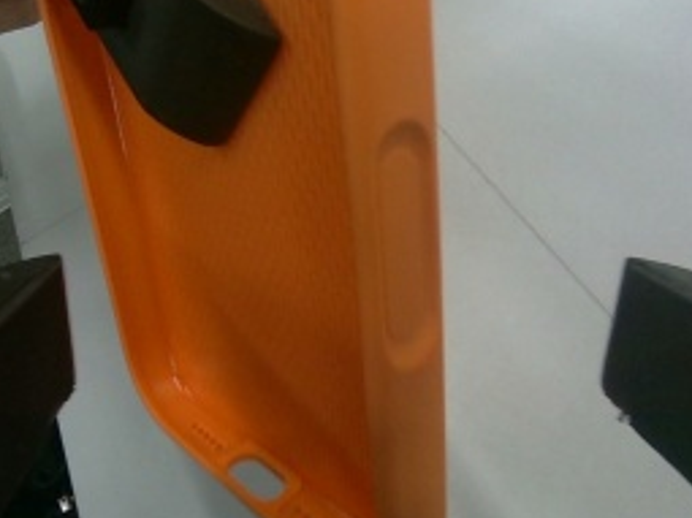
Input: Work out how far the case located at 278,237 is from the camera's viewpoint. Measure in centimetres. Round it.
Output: 8 centimetres, roughly.
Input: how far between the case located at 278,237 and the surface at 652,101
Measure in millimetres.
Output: Roughly 216 millimetres in a straight line.
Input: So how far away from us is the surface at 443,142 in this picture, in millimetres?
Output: Maybe 255 millimetres.
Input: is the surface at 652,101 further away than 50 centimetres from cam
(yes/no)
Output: No.
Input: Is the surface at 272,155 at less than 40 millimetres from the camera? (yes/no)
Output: No.
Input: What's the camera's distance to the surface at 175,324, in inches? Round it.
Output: I'd estimate 4 inches.
